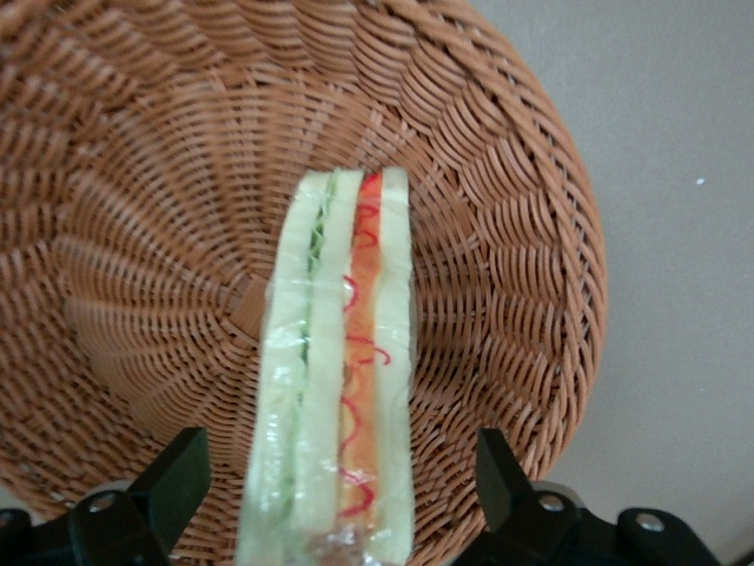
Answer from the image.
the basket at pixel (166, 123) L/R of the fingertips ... left
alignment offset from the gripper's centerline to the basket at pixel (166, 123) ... 83 mm to the left and 118 mm up
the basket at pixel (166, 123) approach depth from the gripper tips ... 61 mm
